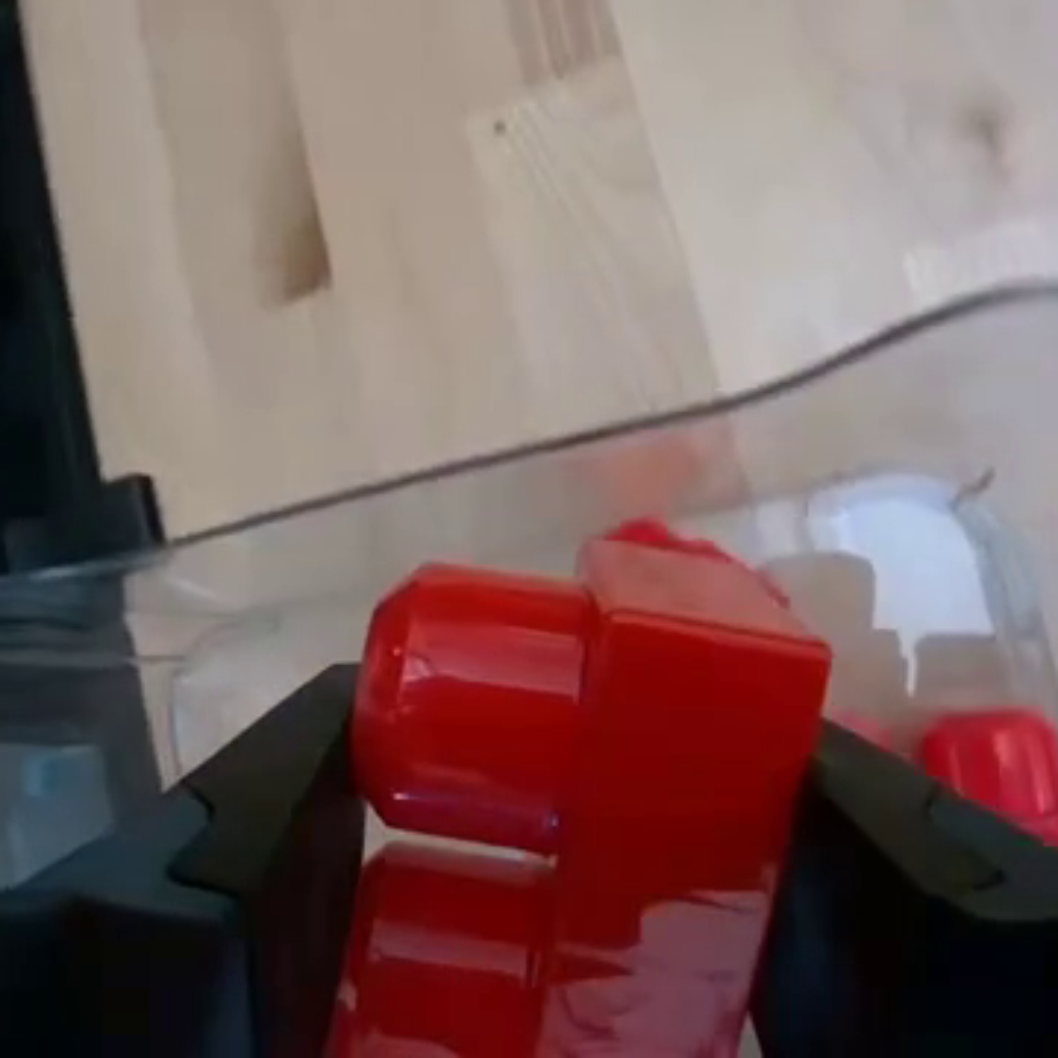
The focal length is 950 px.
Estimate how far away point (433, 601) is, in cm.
8.5
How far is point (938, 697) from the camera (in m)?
0.22
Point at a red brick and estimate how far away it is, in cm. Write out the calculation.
Position in the image: (580, 768)
Endpoints: (357, 777), (790, 815)
Apparent size = √((790 - 357)² + (815 - 777)²) = 435 px
True size ≈ 3.7 cm
Depth = focal length × true size / apparent size = 950 × 3.7 / 435 = 8.1 cm
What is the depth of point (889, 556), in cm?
22.1
